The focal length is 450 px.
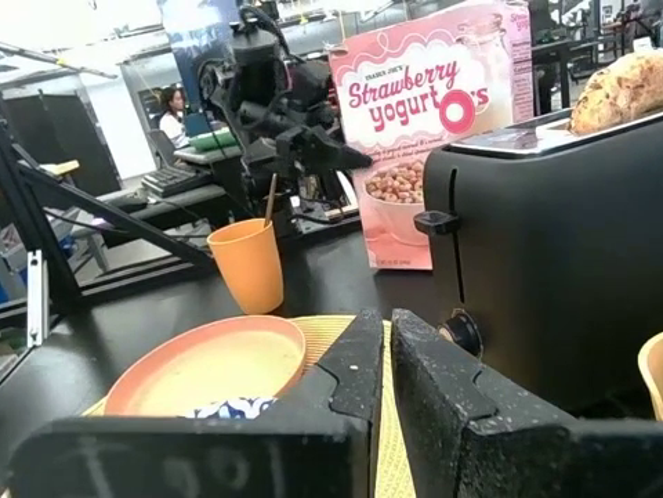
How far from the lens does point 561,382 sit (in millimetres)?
284

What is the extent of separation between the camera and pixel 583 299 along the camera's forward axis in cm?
26.4

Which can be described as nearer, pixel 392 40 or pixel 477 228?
pixel 477 228

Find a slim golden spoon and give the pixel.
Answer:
(270, 206)

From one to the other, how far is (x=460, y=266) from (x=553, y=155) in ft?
0.34

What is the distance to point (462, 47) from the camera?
1.488 ft

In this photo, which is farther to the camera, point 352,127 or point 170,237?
point 170,237

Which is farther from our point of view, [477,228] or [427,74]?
[427,74]

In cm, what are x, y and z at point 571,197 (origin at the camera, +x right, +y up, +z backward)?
(13.3, 2.9, -24.3)

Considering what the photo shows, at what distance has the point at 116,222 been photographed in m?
0.81

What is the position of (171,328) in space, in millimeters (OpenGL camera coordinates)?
(-214, -107, -608)

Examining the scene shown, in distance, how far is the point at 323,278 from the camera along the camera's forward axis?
0.62m

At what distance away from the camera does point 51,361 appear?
604mm

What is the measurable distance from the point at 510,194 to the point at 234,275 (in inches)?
14.69

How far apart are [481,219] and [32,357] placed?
63.7 cm

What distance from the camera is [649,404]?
0.963 feet

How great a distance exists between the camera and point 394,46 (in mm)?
481

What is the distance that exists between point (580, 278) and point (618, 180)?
0.06 m
